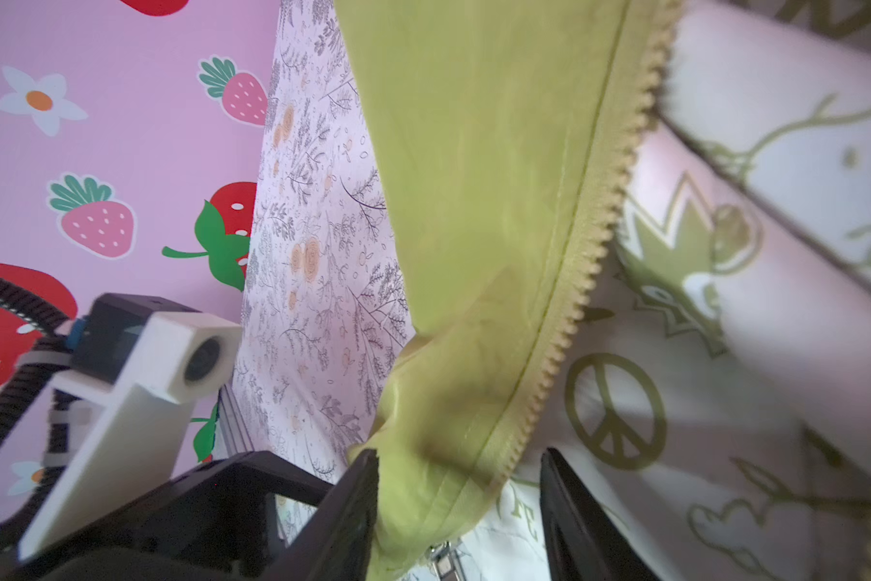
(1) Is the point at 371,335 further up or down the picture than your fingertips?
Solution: In the picture, the point at 371,335 appears further up.
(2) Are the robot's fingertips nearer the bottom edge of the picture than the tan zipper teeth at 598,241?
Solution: Yes.
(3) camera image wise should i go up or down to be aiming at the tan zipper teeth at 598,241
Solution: In the picture, up.
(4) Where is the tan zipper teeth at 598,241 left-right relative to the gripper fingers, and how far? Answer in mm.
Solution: 31 mm right or so.
